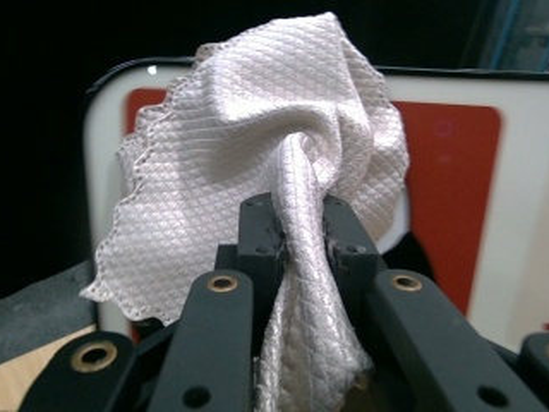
How far is the surface at 476,268 from where the picture was taken? Roughly is fine.
About 6in.
Depth to the surface at 482,131, please. Roughly is fine.
About 6in.
I'd like the distance from the camera to the surface at 440,186. Roughly is fine.
About 6in.
If I'm looking through this camera, how far away is the surface at 93,145? Roughly is fine.
About 5in.
the depth at the surface at 428,236? Roughly is fine.
About 6in.
